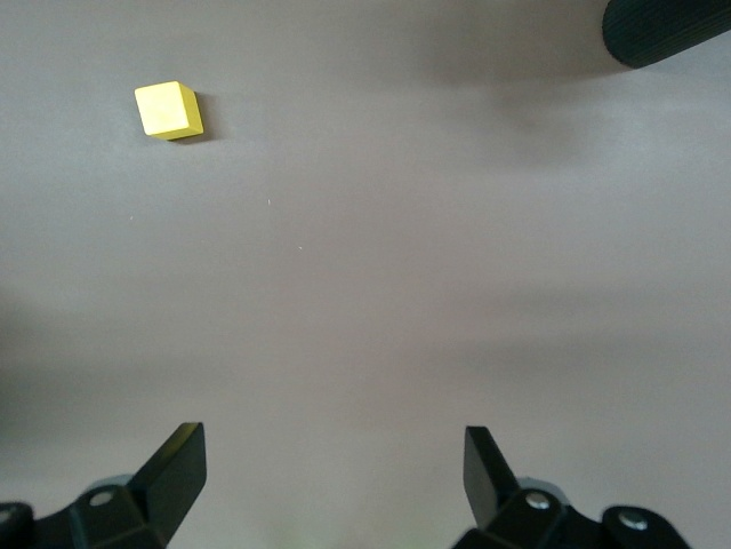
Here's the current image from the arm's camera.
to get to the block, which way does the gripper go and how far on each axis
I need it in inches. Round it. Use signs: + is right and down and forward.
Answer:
-8, -8, 13
